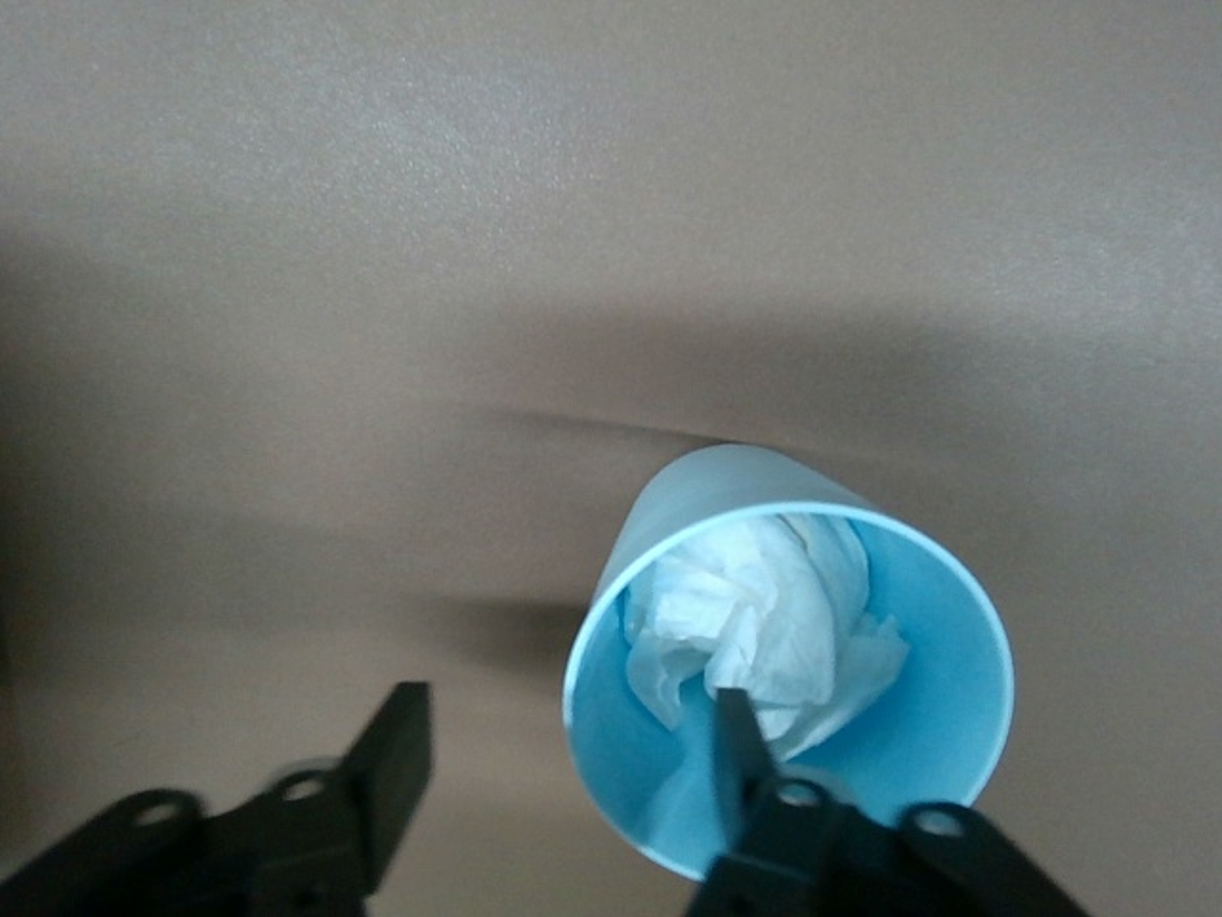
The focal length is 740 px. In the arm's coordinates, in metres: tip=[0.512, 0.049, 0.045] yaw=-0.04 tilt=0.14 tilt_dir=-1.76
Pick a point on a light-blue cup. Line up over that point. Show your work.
Light-blue cup: pixel (927, 744)
Going straight down, the gripper lands at: (583, 651)
Error right in the picture ≈ 0.071 m
Error up in the picture ≈ 0.012 m (measured in the arm's xy plane; from this camera angle, the point appears below the landing spot)
Picture right, in the arm's axes = (cos(yaw), sin(yaw)) = (cos(-0.04), sin(-0.04)) = (0.999, -0.040)
Picture up, in the arm's axes = (-sin(yaw), cos(yaw)) = (0.040, 0.999)
Move = error right × picture right + error up × picture up = 0.071 × (0.999, -0.040) + 0.012 × (0.040, 0.999) = (0.071, 0.009) m
Goal = tip + move = (0.512, 0.049) + (0.071, 0.009) = (0.583, 0.058) m
Distance to move = √(0.071² + 0.009²) = 0.072 m
Lined up already (within 0.02 m)? 0.072 ≥ 0.02, so no
